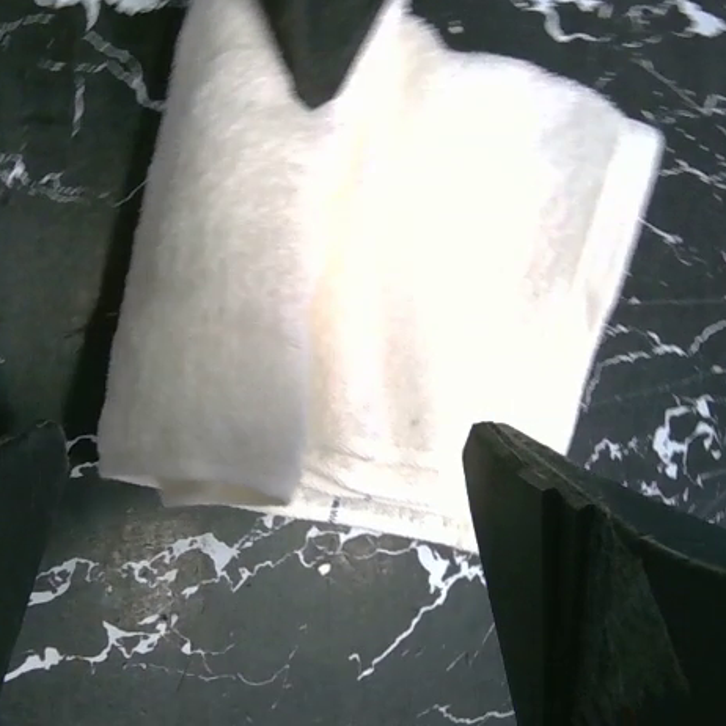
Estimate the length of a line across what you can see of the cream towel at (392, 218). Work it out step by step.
Real size ≈ 16.8 cm
Edge pixels: (325, 520), (434, 30)
Apparent size = sqrt((434 - 325)^2 + (520 - 30)^2) = 502 px
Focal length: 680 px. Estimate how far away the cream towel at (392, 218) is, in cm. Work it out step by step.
Distance from the camera = focal length * real size / apparent size = 680 * 16.8 / 502 = 22.8 cm
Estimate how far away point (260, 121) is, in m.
0.18
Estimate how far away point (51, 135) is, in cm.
19.3
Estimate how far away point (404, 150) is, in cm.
22.2
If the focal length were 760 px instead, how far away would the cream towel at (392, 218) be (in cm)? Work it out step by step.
Distance from the camera = focal length * real size / apparent size = 760 * 16.8 / 502 = 25.4 cm
